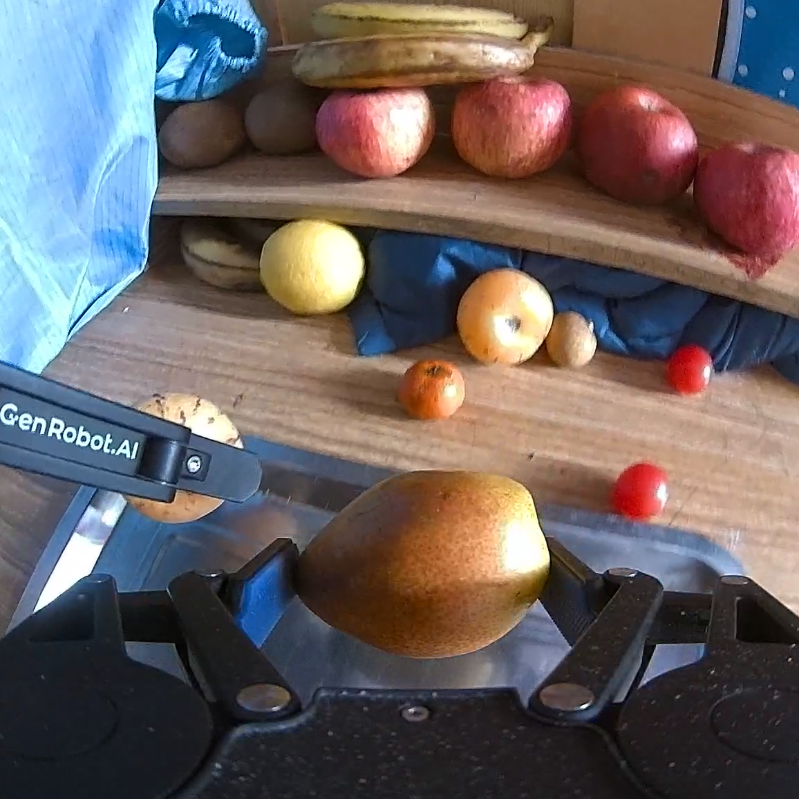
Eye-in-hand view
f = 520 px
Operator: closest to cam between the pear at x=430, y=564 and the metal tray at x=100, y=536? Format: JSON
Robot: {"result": "pear"}
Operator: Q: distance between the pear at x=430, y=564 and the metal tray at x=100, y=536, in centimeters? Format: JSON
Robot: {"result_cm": 19.1}
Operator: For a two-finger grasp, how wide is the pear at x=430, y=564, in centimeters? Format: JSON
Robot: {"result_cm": 6.0}
